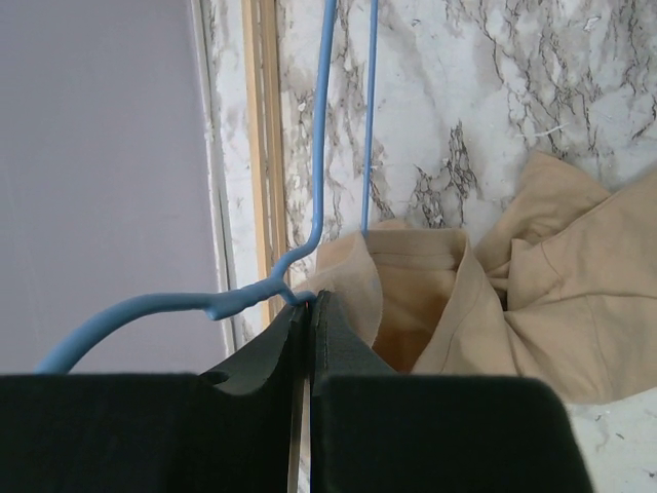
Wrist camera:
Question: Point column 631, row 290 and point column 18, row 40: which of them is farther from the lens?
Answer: point column 18, row 40

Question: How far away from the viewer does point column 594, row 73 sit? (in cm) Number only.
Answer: 30

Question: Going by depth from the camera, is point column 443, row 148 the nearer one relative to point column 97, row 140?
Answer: yes

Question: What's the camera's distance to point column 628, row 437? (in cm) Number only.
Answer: 34

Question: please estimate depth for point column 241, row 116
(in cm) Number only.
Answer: 52

